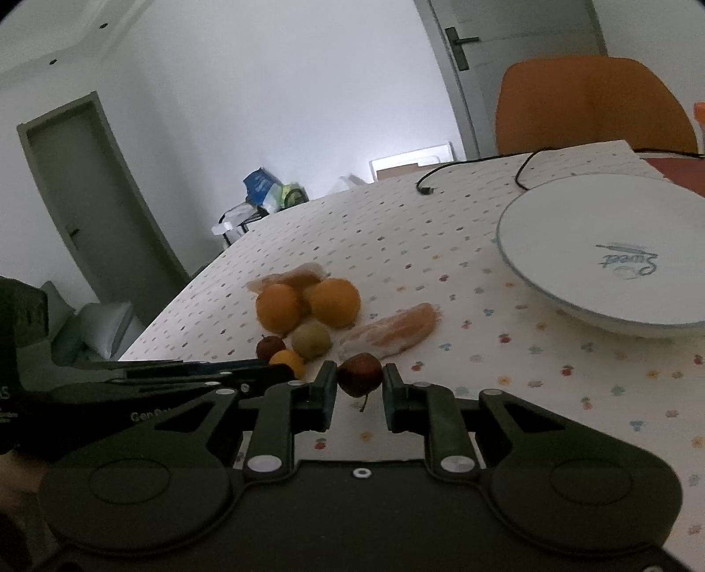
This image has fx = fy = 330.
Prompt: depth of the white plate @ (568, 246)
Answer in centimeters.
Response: 22.0cm

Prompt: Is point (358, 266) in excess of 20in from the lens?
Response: no

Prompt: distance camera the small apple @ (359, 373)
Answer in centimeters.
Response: 12.9cm

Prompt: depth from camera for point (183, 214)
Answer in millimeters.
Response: 2391mm

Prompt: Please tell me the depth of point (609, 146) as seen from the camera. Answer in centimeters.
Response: 36.4cm

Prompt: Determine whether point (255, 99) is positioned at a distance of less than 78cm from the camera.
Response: no

